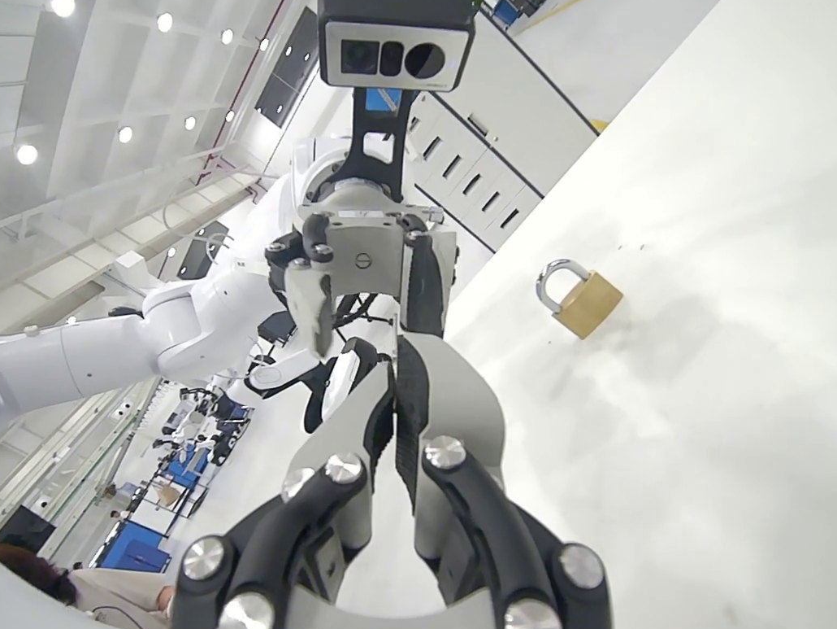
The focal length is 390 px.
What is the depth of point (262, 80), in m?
5.333
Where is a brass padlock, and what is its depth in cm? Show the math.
Position in the image: (585, 302)
Edge pixels: (555, 319), (594, 271)
Size in the image = √((594 - 555)² + (319 - 271)²) = 62 px
True size ≈ 4.4 cm
Depth = focal length × true size / size in the image = 390 × 4.4 / 62 = 27.7 cm
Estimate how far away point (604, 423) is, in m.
0.248
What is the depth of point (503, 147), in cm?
186.1
